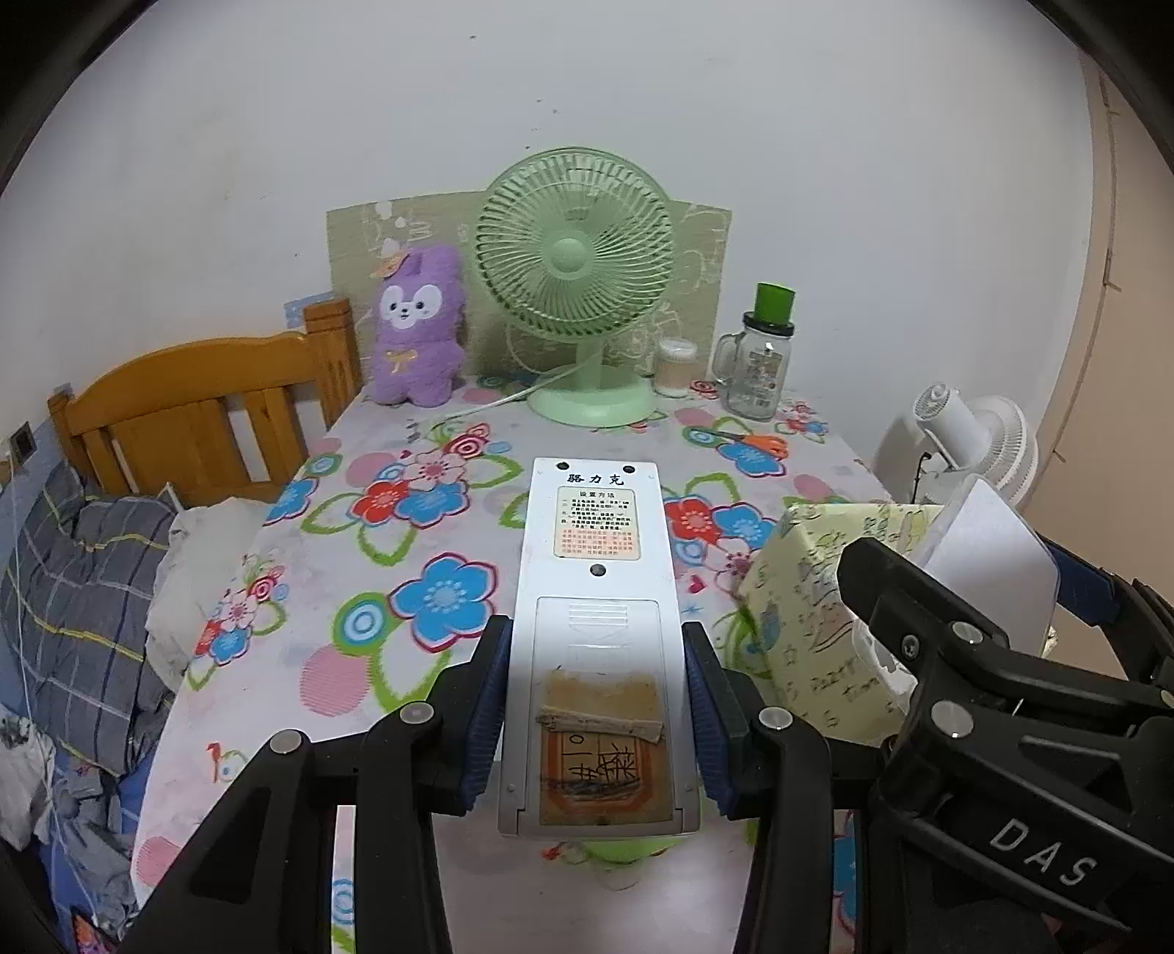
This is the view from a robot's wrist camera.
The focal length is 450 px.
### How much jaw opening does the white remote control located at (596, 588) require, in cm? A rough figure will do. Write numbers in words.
Four centimetres.

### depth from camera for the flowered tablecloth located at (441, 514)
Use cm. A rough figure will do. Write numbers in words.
Forty centimetres.

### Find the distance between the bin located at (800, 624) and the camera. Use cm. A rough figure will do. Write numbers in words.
Twenty-four centimetres.

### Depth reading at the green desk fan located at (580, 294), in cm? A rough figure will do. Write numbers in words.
Forty-one centimetres.

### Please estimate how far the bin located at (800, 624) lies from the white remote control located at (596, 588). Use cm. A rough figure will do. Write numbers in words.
Eighteen centimetres.

